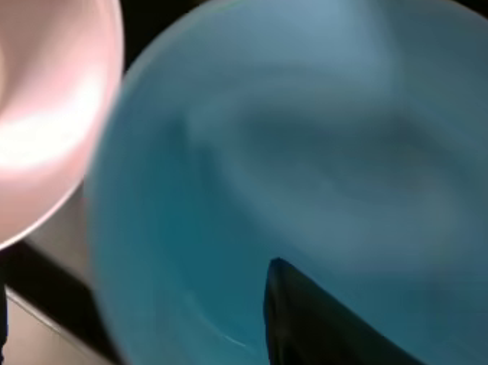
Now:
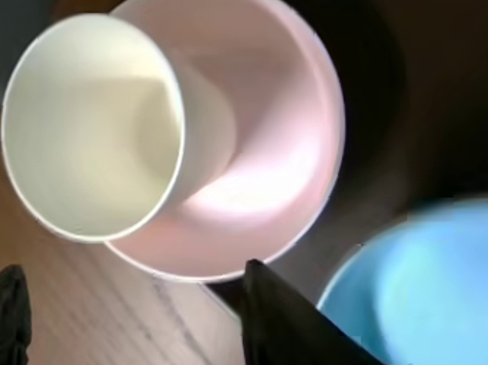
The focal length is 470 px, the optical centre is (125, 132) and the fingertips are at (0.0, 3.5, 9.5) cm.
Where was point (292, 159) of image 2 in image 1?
[76, 97]
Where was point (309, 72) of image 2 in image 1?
out of view
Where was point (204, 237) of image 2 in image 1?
out of view
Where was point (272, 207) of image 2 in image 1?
[55, 156]
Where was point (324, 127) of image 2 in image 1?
[107, 53]
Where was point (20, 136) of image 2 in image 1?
out of view
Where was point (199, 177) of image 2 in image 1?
out of view
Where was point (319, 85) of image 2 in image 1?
out of view
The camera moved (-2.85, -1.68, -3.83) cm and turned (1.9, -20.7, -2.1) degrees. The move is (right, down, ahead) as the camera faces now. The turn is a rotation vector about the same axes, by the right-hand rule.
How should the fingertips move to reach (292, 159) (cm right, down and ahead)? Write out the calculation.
Match in image 1: (76, 97)
Lens distortion: small
Corrected for the turn = (76, 97) rotated by (-1.9, 20.7, 2.1) degrees = (250, 113)
Parallax in y = 113 - 159 = -46 px
Pixels from centre = 113 - 132 = -19 px
Depth = (focal length * move down - pixels from centre * move ahead) / parallax = (470 * (-1.68) - (-19) * (-3.83)) / (-46) = (-789.6 - 72.77) / (-46) = -862.37 / (-46) = 18.7 cm
Right of the camera = (x - centre x) * depth / focal length = (292 - 125) * 18.7 / 470 = 6.6 cm
Down from the camera = (y - centre y) * depth / focal length = (159 - 132) * 18.7 / 470 = 1.1 cm
Offset = (right, down, depth) - fingertips = (6.6, 1.1, 18.7) - (0.0, 3.5, 9.5) = (6.6, -2.4, 9.2) cm
If I closed now, would that point be between the fingertips? no
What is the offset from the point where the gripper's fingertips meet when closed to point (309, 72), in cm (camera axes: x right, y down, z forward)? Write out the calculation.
Match in image 1: out of view, so can't triangulate
Estimated depth ≈ 17.7 cm
Right of the camera = (x - centre x) * depth / focal length = (309 - 125) * 17.7 / 470 = 6.9 cm
Down from the camera = (y - centre y) * depth / focal length = (72 - 132) * 17.7 / 470 = -2.3 cm
Offset = (right, down, depth) - fingertips = (6.9, -2.3, 17.7) - (0.0, 3.5, 9.5) = (6.9, -5.8, 8.2) cm
If I closed now, would that point be between the fingertips? no
